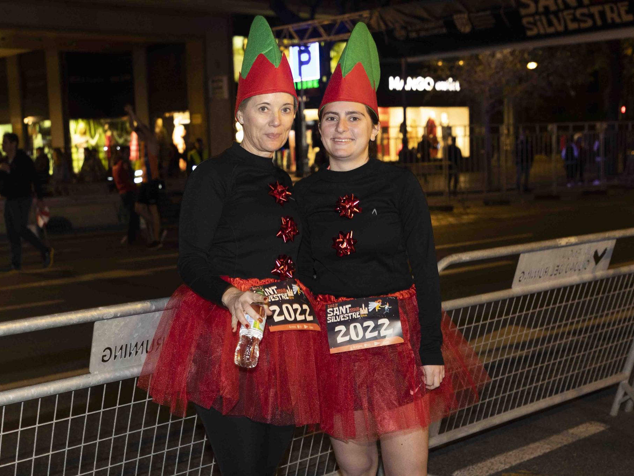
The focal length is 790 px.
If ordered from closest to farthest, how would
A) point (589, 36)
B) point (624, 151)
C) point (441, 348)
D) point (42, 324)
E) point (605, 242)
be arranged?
1. point (42, 324)
2. point (441, 348)
3. point (605, 242)
4. point (589, 36)
5. point (624, 151)

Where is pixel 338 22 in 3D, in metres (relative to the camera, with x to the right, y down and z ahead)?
(0.57, -5.65, 20.69)

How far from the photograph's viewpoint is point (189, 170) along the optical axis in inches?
871

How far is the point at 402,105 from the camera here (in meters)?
23.2

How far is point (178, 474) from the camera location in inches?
125

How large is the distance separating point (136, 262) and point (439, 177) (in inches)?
441

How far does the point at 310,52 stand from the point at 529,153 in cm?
710

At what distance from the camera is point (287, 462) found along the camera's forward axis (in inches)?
165

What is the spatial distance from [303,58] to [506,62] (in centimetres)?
1543

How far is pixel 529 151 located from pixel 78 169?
42.7 feet

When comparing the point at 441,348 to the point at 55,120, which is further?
the point at 55,120

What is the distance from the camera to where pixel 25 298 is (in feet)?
31.2

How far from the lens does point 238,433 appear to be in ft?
8.39

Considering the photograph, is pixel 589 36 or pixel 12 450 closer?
pixel 12 450

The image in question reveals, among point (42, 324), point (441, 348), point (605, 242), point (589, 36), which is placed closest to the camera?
point (42, 324)

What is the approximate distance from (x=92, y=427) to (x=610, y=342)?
337 cm

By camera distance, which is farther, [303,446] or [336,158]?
[303,446]

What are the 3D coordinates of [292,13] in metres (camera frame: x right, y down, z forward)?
(-0.73, -6.79, 23.87)

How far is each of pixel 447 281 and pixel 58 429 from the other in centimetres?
599

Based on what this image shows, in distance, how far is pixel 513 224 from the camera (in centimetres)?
1634

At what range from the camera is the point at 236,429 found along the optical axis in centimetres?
256

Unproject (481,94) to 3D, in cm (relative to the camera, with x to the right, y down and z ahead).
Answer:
(781, -683, 3752)

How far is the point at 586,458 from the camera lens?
441 centimetres
